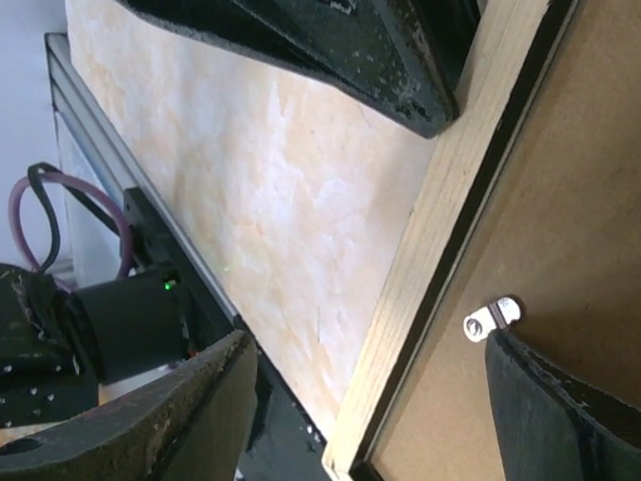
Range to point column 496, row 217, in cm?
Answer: 13.6 centimeters.
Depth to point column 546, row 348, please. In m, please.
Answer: 0.131 meters.
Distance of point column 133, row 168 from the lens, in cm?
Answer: 41.8 centimeters.
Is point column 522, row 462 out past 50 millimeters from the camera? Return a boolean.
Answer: True
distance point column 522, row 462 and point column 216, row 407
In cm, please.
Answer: 6.5 centimeters.
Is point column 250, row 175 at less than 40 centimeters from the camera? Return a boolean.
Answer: True
